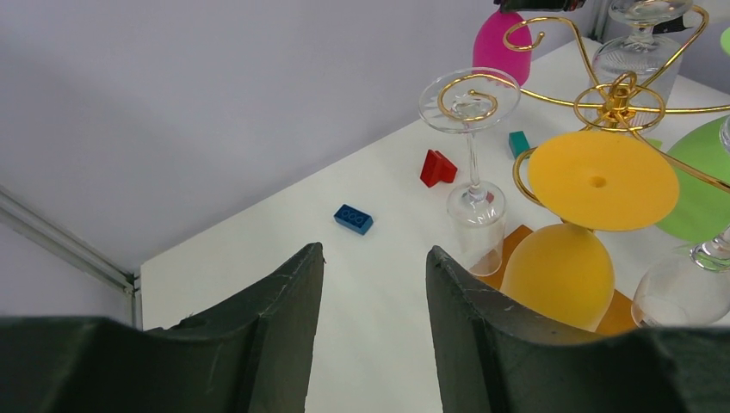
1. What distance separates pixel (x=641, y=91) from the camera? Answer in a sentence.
In camera coordinates, pixel (x=641, y=91) has a depth of 27.2 cm.
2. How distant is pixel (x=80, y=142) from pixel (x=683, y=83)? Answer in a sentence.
Measured in 3D, the distance from pixel (x=683, y=83) to pixel (x=80, y=142) is 106.0 cm.
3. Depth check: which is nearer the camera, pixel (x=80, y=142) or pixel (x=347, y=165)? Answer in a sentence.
Comparing pixel (x=80, y=142) with pixel (x=347, y=165), the nearer to the camera is pixel (x=80, y=142).
